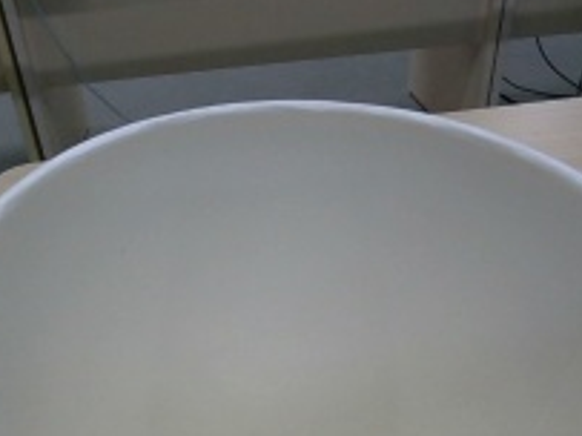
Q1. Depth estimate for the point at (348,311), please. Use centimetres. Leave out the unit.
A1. 13.0

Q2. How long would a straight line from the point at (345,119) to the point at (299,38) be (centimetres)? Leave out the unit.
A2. 154.4

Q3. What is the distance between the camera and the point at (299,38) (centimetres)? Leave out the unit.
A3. 159.4

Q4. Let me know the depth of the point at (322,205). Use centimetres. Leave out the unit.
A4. 12.1

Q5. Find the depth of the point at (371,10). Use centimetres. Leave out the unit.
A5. 158.6

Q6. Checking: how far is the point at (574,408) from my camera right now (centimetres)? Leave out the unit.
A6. 9.1

